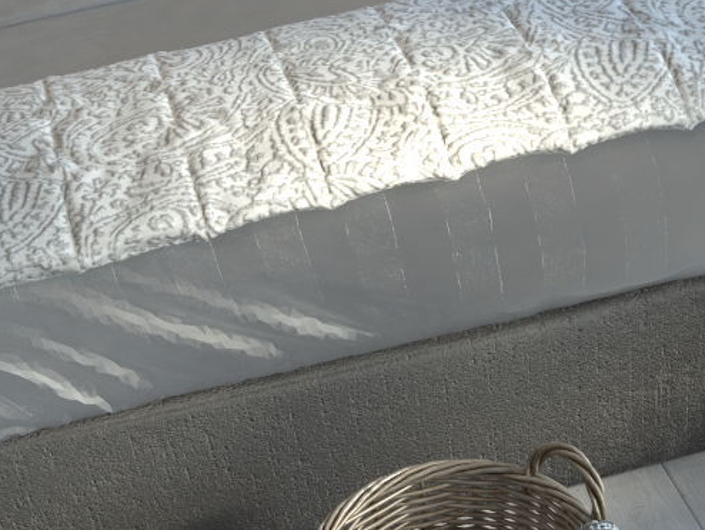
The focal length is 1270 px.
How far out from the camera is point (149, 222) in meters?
1.38

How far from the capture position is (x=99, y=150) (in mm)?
1460

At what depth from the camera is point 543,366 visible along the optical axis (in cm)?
156

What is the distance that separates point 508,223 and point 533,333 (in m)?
0.17

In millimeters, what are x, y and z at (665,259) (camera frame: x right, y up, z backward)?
(367, 7, -1475)

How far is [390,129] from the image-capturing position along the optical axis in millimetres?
1440

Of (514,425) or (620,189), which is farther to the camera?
(514,425)

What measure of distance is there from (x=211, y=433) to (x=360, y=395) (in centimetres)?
18

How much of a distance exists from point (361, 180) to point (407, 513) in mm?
373

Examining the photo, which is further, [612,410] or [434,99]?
[612,410]

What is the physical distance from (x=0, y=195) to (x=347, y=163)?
386 millimetres

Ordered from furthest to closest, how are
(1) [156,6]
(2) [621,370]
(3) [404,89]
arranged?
(1) [156,6] → (2) [621,370] → (3) [404,89]

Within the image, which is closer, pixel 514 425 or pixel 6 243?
pixel 6 243

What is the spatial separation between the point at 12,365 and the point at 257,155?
14.2 inches

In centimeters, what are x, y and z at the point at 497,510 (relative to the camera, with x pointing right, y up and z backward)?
(16, -27, -140)

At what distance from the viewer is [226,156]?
1.43 metres

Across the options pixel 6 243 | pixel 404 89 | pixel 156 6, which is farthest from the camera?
pixel 156 6

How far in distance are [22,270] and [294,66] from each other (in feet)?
1.37

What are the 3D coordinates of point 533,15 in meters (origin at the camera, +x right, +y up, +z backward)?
(0.22, 0.31, -1.57)

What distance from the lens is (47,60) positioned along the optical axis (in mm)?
1819

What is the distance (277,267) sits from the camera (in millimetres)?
1412

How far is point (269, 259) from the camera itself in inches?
55.6

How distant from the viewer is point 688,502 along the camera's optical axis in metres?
1.69
